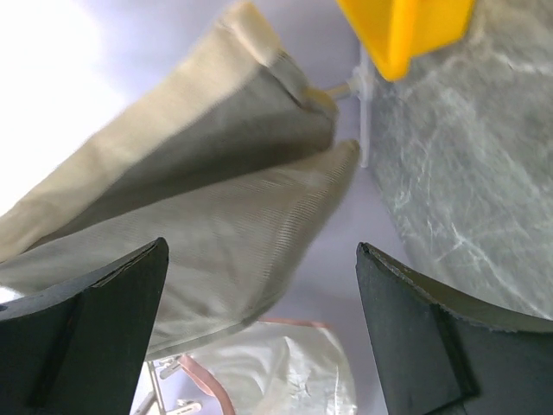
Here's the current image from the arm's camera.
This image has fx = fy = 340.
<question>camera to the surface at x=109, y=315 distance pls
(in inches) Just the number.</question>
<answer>3.9</answer>
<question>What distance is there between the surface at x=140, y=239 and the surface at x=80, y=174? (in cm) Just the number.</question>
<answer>5.5</answer>
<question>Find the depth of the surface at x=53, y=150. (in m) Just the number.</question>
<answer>0.539</answer>
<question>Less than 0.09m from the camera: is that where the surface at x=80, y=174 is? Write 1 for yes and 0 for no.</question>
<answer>0</answer>
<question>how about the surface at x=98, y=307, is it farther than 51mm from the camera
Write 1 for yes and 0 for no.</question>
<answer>1</answer>
